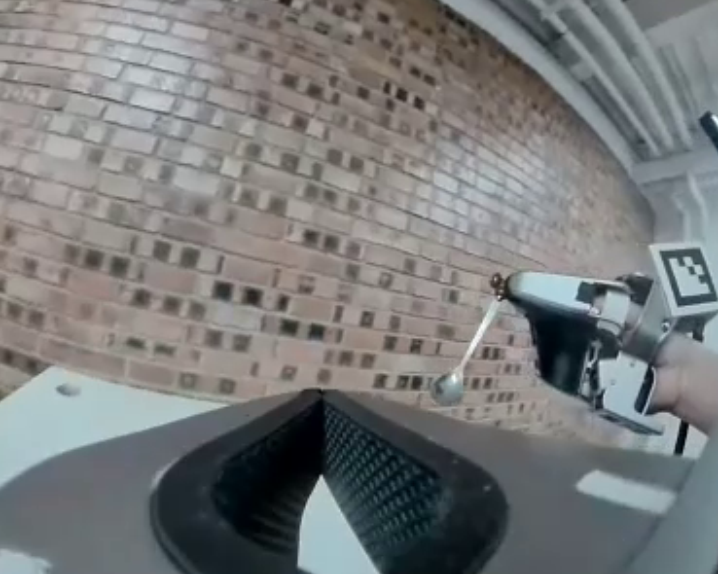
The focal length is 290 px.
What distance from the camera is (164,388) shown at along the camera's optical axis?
2.036ft

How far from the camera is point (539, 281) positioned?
252 millimetres

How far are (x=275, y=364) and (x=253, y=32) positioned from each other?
0.94 metres

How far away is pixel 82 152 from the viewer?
472 millimetres

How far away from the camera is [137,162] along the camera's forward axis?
539mm

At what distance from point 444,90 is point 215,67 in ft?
2.57

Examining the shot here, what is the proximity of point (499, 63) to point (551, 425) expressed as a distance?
1799 mm

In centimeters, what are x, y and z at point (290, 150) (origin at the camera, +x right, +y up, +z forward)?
(-17.4, 36.0, 70.8)

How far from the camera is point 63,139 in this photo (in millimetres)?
441

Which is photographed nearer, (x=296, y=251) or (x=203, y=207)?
(x=203, y=207)

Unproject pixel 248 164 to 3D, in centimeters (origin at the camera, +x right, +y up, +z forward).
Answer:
(-27.5, 30.8, 66.2)

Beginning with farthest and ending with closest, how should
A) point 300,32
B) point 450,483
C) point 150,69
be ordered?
1. point 300,32
2. point 150,69
3. point 450,483

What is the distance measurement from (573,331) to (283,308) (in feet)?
2.06

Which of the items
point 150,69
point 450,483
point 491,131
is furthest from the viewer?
point 491,131

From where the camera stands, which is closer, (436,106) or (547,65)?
(436,106)

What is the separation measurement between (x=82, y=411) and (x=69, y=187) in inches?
20.19

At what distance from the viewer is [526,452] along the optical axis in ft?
0.25

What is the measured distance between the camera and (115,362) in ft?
1.84

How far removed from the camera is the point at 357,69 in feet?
2.53

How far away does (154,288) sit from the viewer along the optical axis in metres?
0.59

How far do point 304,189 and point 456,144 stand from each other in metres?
0.59

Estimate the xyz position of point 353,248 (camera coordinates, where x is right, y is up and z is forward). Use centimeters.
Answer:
(-1.5, 10.8, 81.1)

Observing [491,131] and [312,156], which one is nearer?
[312,156]
